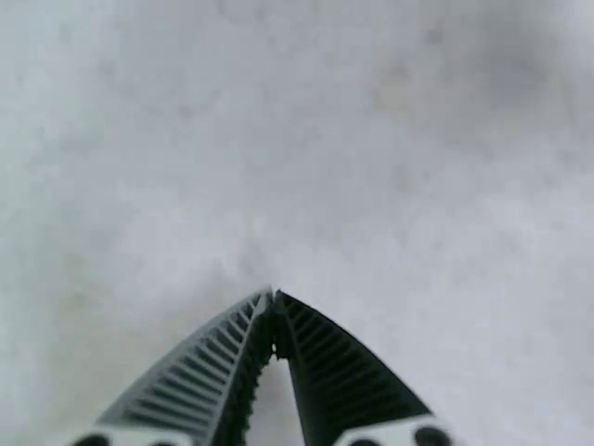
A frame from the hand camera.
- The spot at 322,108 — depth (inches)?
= 5.7
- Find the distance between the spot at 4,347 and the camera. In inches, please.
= 6.2
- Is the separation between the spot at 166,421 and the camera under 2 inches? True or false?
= False.
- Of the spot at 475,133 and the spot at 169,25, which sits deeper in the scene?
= spot at 169,25
